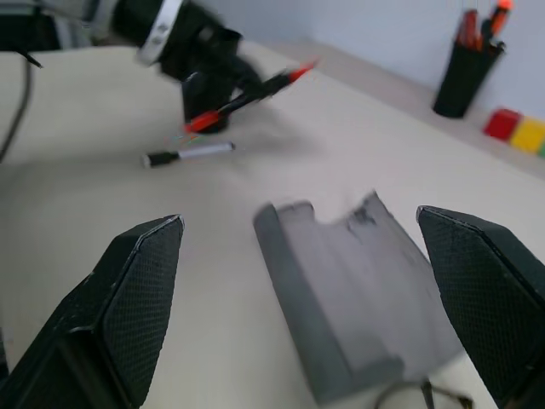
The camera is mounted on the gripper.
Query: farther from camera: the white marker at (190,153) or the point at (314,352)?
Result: white marker at (190,153)
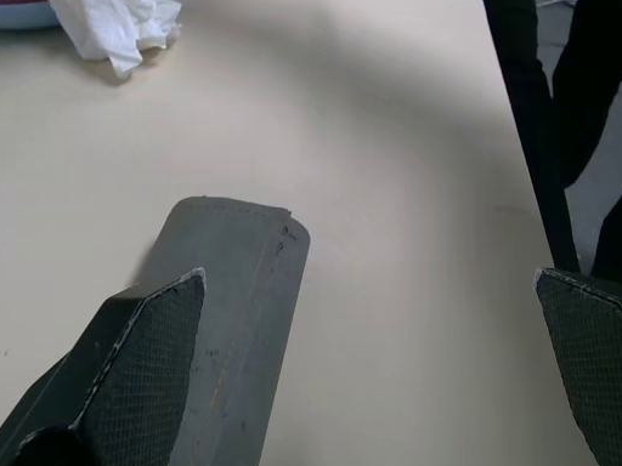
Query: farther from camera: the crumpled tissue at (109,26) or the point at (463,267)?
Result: crumpled tissue at (109,26)
